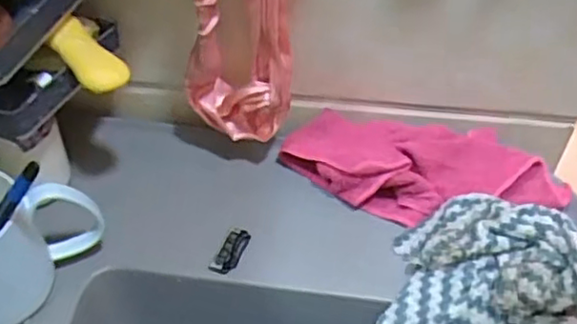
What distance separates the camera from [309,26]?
1.702 feet

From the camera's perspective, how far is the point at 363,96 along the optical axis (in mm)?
568

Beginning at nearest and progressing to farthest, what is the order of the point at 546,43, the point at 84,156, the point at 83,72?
the point at 83,72
the point at 546,43
the point at 84,156

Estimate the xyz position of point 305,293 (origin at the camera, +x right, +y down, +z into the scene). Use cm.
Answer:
(1.3, 10.0, 48.8)

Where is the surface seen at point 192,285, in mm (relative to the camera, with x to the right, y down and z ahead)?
(-74, 95, 494)

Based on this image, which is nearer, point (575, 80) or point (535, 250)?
point (535, 250)

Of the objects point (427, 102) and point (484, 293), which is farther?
point (427, 102)

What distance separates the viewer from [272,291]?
1.616 ft

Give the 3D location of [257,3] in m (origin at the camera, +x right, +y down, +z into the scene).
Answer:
(-0.022, -0.114, 0.467)

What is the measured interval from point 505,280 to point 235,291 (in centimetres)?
20.0

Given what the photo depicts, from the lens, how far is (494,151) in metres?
0.539

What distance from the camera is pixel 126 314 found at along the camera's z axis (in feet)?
1.703

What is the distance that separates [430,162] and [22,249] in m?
0.316

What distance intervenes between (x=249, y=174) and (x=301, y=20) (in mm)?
145

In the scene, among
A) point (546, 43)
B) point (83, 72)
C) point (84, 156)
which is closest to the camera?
point (83, 72)

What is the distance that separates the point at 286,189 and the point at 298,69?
104mm

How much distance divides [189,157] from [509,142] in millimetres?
290

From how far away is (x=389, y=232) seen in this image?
52.1cm

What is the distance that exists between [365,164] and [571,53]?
0.187 metres

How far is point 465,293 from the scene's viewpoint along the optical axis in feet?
1.500

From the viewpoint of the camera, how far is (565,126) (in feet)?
1.856

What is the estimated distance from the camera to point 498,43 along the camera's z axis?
1.679ft

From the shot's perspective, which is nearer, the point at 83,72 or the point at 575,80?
the point at 83,72
